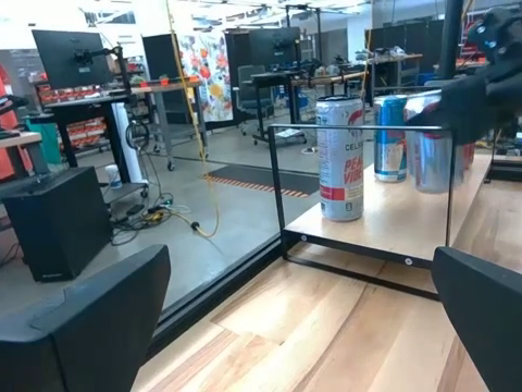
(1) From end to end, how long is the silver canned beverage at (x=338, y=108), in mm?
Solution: I'd guess 154 mm.
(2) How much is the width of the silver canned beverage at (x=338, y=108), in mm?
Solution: Something like 54 mm.
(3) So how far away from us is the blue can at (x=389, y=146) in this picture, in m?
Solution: 0.557 m.
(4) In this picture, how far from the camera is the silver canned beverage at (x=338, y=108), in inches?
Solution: The camera is 16.2 in from the silver canned beverage at (x=338, y=108).
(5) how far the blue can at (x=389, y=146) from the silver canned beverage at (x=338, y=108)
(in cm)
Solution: Straight line: 18.2 cm.
